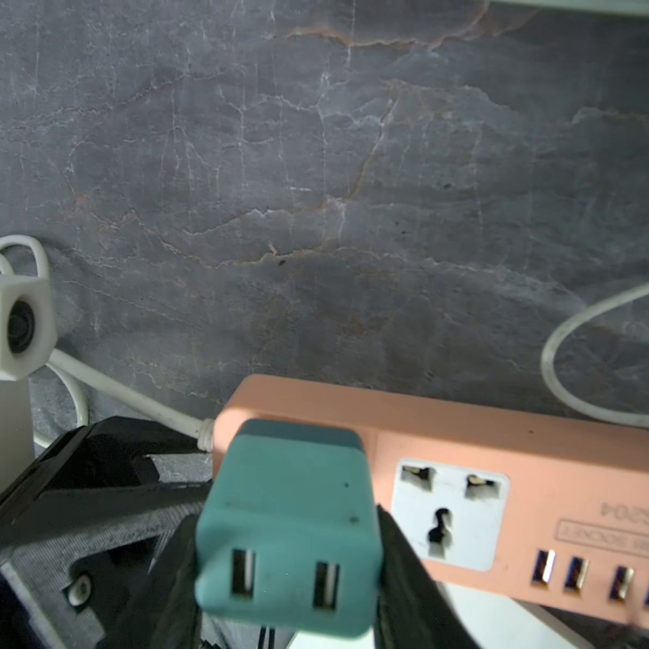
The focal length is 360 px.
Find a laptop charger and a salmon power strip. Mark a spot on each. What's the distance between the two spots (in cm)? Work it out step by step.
Laptop charger: at (285, 522), depth ≈ 7.6 cm
Salmon power strip: at (507, 501), depth ≈ 10.5 cm
Offset across the image ≈ 6.5 cm
Depth offset = 10.5 - 7.6 = 2.9 cm
Straight-line distance = √(offset across the image² + depth offset²) = √(6.5² + 2.9²) = 7.1 cm
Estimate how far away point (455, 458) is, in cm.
10.7
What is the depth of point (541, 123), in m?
0.133
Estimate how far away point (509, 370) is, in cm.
14.8
